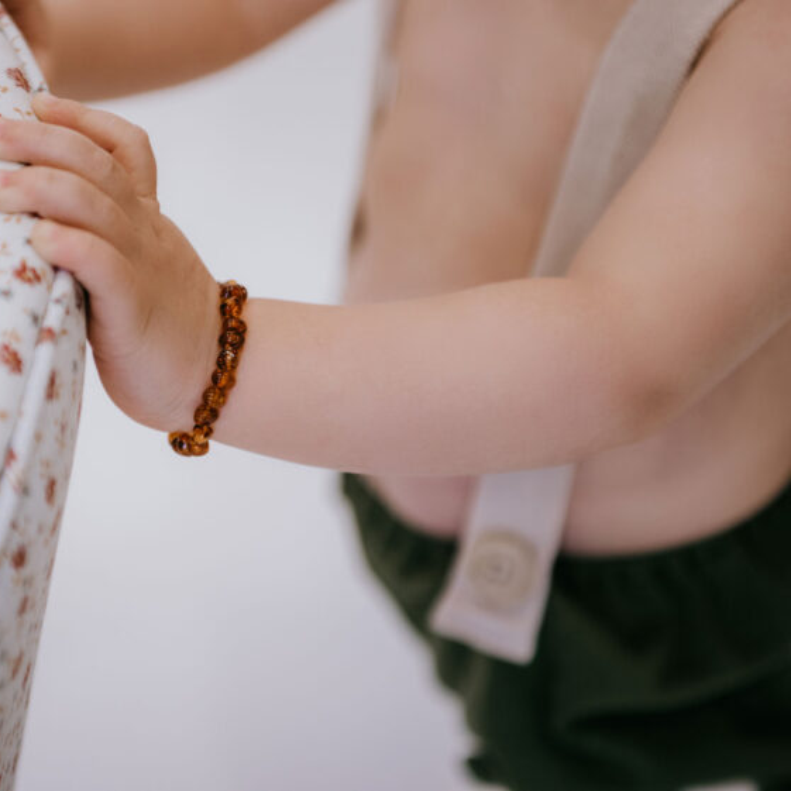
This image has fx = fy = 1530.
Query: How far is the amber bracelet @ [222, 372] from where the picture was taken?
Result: 0.39m
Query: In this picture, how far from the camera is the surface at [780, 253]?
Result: 0.40m
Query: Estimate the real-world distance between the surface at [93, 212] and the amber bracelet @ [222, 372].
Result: 0.06m
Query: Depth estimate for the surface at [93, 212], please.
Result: 0.35m
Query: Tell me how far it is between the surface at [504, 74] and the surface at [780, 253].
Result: 0.16m
